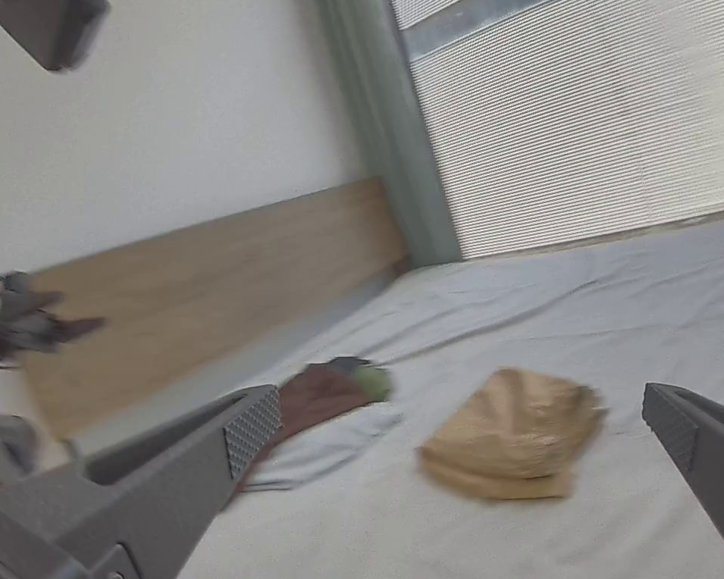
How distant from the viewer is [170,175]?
1180 millimetres

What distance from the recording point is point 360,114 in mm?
1693

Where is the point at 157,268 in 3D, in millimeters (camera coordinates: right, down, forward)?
(-585, -38, 1109)

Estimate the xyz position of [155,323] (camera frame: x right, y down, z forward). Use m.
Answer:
(-0.572, 0.112, 1.090)

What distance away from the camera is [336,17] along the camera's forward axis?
1.560m

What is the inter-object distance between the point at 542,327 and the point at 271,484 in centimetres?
66.0

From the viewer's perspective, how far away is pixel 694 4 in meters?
0.792

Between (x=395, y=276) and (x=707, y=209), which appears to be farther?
(x=395, y=276)

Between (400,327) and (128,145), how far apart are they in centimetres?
98.8

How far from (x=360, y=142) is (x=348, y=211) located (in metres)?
0.391

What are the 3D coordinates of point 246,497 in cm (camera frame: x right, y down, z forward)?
(-21.3, 36.9, 69.1)

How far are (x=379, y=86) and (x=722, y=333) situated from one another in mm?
1538

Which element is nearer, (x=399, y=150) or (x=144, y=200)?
(x=144, y=200)

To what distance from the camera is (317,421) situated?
0.799 meters

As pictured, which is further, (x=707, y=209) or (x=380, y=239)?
(x=380, y=239)

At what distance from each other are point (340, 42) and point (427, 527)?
6.012 feet

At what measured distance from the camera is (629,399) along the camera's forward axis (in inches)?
20.85

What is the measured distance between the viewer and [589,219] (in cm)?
135.3

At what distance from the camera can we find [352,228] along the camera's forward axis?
5.386 ft

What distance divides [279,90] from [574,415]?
5.019 feet

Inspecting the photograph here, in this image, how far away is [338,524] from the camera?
0.568 meters
